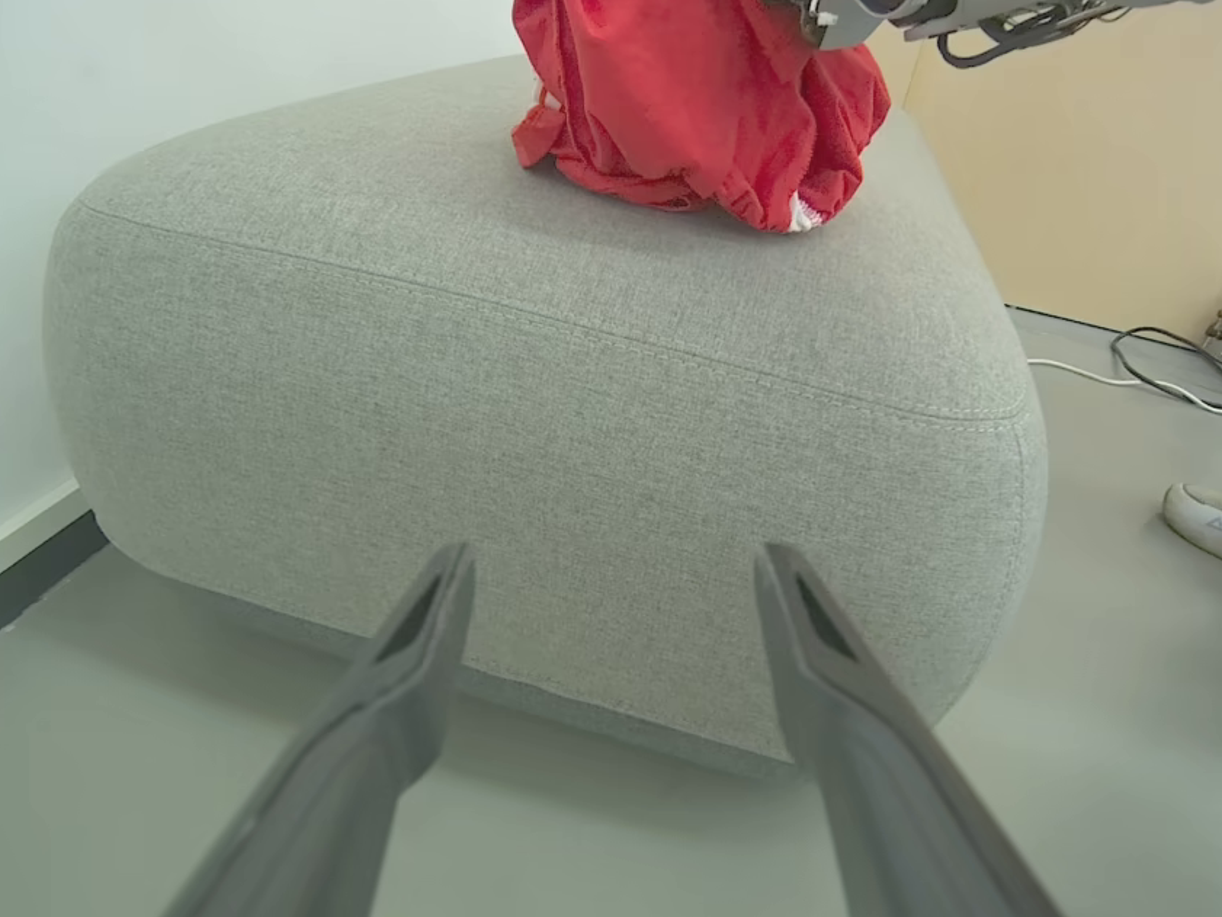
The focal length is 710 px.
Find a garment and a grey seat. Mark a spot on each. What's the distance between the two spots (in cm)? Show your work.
Garment: pixel (696, 114), depth ≈ 31.0 cm
Grey seat: pixel (398, 349), depth ≈ 32.7 cm
Gap across the image ≈ 17.0 cm
Depth gap = 32.7 - 31.0 = 1.7 cm
Distance = √(gap across the image² + depth gap²) = √(17.0² + 1.7²) = 17.1 cm
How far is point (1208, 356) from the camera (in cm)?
131.9
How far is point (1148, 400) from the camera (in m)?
1.169
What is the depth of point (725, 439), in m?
0.318
